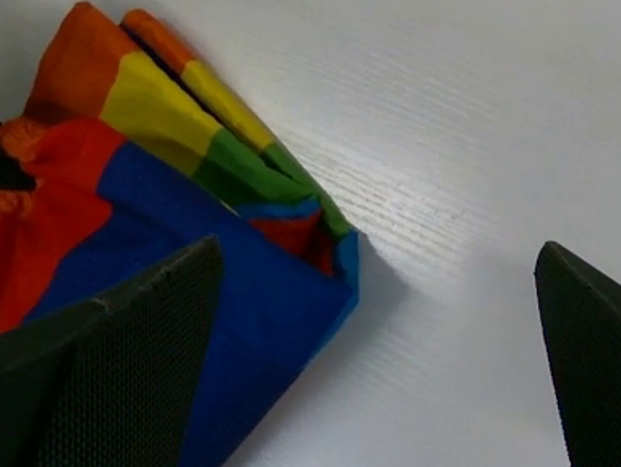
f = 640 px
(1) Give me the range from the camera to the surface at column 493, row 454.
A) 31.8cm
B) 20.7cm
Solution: A
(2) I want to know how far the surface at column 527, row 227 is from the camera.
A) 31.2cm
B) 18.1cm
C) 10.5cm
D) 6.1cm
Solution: A
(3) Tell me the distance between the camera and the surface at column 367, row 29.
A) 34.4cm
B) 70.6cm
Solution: A
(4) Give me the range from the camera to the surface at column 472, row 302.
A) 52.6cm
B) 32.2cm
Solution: B
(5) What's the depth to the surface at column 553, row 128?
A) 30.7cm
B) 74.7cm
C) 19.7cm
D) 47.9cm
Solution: A
